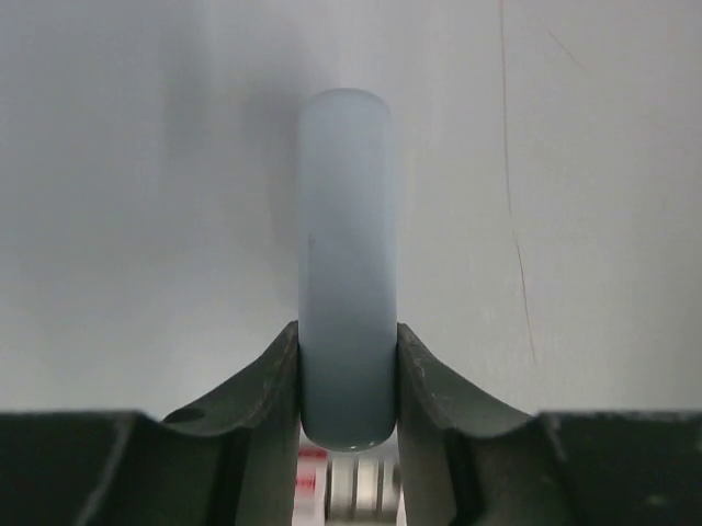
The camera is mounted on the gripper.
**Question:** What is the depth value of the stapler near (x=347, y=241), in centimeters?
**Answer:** I'd say 11.1 cm.

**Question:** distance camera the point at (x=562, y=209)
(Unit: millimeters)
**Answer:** 188 mm from the camera.

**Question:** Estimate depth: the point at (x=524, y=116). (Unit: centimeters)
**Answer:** Somewhere near 17.9 cm.

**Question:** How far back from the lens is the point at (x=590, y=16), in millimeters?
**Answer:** Estimated at 171 mm.

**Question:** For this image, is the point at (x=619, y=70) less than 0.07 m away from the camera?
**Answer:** No.

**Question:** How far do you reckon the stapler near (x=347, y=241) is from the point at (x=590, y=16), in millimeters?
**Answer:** 151 mm

